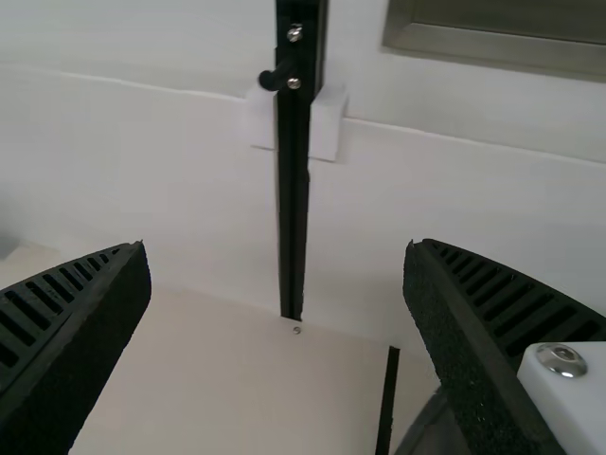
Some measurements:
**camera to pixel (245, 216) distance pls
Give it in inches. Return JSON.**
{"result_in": 20.5}

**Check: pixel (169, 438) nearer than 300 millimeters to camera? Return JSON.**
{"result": false}

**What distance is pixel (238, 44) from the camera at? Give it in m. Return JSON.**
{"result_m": 0.500}

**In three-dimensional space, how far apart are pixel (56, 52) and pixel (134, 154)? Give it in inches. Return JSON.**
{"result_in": 10.3}

